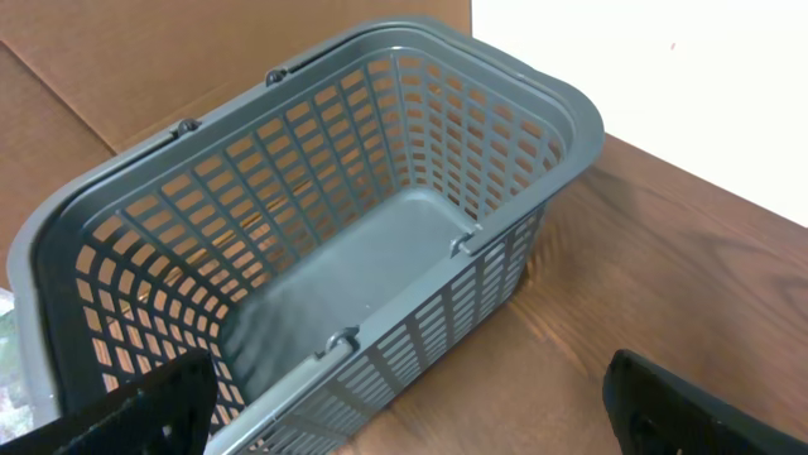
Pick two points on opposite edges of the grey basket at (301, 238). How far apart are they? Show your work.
Actual size ≈ 42.0 cm
Edges: (35, 408), (587, 100)
Size in pixels = √((587 − 35)² + (408 − 100)²) = 632 px
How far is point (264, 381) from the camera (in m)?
0.503
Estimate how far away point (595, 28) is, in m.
0.584
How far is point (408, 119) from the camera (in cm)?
52.4
